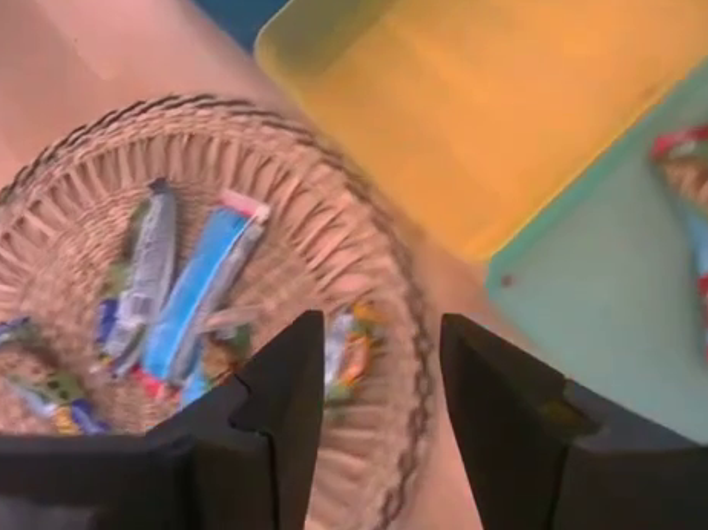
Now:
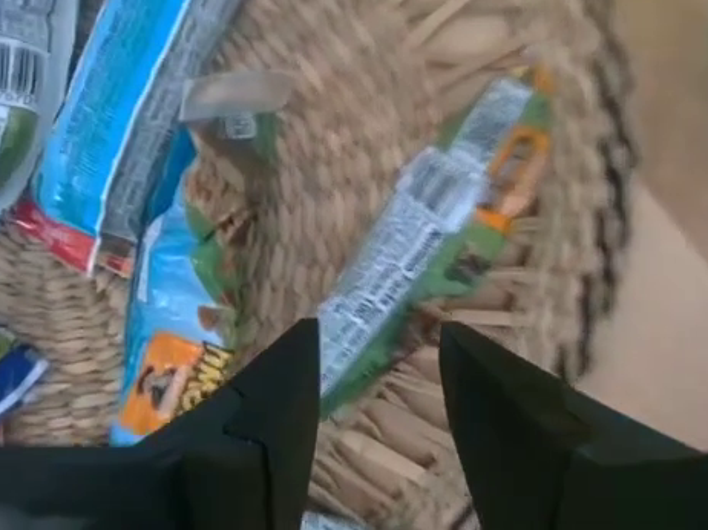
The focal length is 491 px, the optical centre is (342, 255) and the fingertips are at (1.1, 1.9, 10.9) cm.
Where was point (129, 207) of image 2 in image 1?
[180, 368]
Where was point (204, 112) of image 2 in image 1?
[213, 326]
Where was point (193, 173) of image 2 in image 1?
[205, 354]
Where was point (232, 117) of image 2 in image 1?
[222, 329]
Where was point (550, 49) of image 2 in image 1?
[385, 290]
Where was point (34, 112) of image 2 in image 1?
[145, 324]
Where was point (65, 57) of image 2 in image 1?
[161, 300]
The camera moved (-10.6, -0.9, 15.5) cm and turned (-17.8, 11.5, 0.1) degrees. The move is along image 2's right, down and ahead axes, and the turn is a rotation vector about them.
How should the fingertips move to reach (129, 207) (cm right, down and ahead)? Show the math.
Match in image 1: (180, 368)
Lens distortion: small
Without the rotation = (180, 368) rotated by (17.8, -11.5, -0.1) degrees = (66, 216)
Shift in x = 66 - 129 = -63 px
Pixels from centre = 66 - 342 = -276 px
Depth = (focal length * move right - pixels from centre * move ahead) / shift = (491 * (-10.6) - (-276) * 15.5) / (-63) = (-5204.6 - (-4278)) / (-63) = -926.6 / (-63) = 14.7 cm
Right of the camera = (x - centre x) * depth / focal length = (129 - 342) * 14.7 / 491 = -6.4 cm
Down from the camera = (y - centre y) * depth / focal length = (207 - 255) * 14.7 / 491 = -1.4 cm
From the fingertips = (right, down, depth) - fingertips = (-6.4, -1.4, 14.7) - (1.1, 1.9, 10.9) = (-7.5, -3.3, 3.8) cm
Is that point where the fingertips would close? no
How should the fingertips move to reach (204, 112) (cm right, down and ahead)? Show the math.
Match in image 1: (213, 326)
Lens distortion: small
Without the rotation = (213, 326) rotated by (17.8, -11.5, -0.1) degrees = (99, 172)
Shift in x = 99 - 204 = -105 px
Pixels from centre = 99 - 342 = -243 px
Depth = (focal length * move right - pixels from centre * move ahead) / shift = (491 * (-10.6) - (-243) * 15.5) / (-105) = (-5204.6 - (-3766.5)) / (-105) = -1438.1 / (-105) = 13.7 cm
Right of the camera = (x - centre x) * depth / focal length = (204 - 342) * 13.7 / 491 = -3.9 cm
Down from the camera = (y - centre y) * depth / focal length = (112 - 255) * 13.7 / 491 = -4.0 cm
From the fingertips = (right, down, depth) - fingertips = (-3.9, -4.0, 13.7) - (1.1, 1.9, 10.9) = (-5.0, -5.9, 2.8) cm
Is that point where the fingertips would close? no
